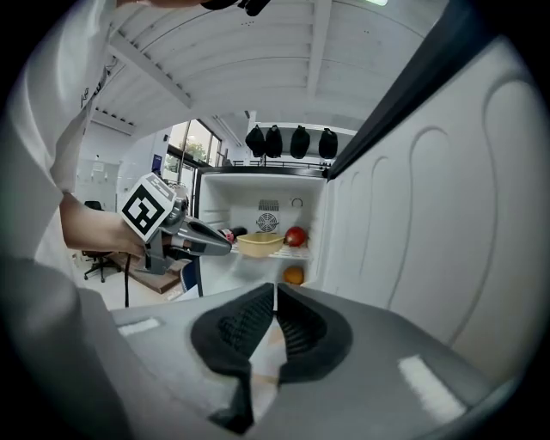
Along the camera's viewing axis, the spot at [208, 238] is 207 mm out.
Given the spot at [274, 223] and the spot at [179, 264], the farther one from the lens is the spot at [179, 264].
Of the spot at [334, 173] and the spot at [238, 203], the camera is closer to the spot at [334, 173].
